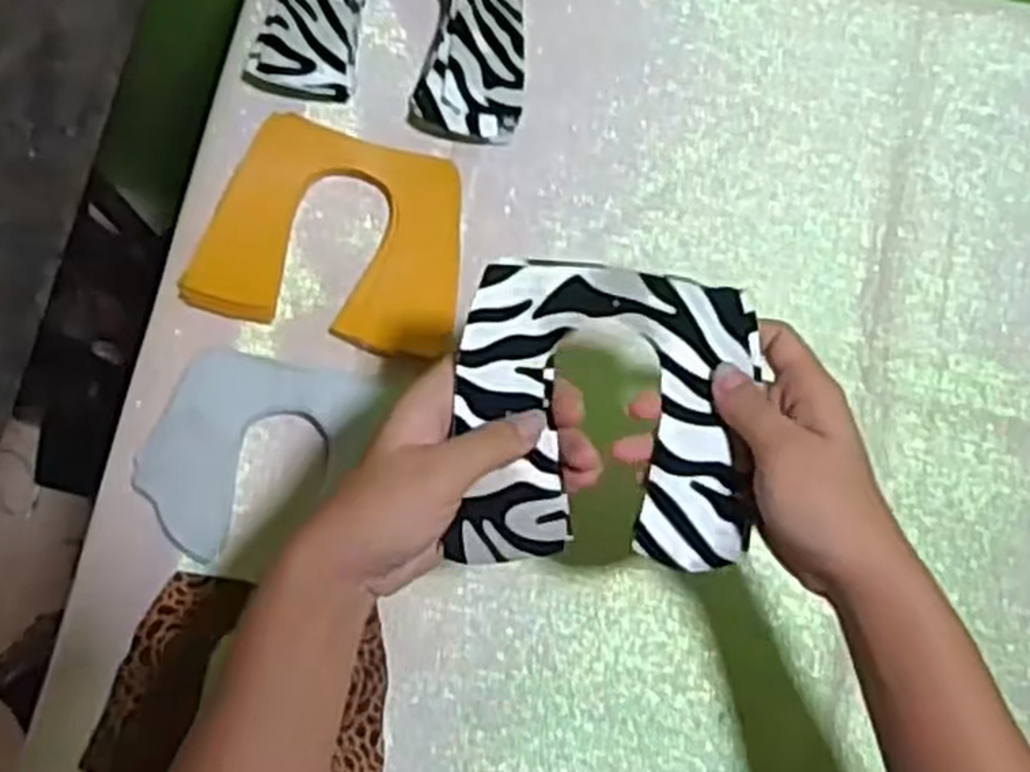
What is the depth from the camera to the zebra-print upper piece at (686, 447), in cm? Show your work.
Opposite edges: (454, 379), (764, 379)
Actual size across the line of sight ≈ 13.1 cm
Size in pixels = 764 - 454 = 310 px
Focal length ≈ 1040 px
Depth = focal length · actual size / size in pixels = 1040 · 13.1 / 310 = 43.9 cm
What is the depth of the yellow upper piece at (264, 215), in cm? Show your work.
Opposite edges: (194, 250), (456, 314)
Actual size across the line of sight ≈ 16.2 cm
Size in pixels = √((456 - 194)² + (314 - 250)²) = 270 px
Depth = focal length · actual size / size in pixels = 1040 · 16.2 / 270 = 62.4 cm
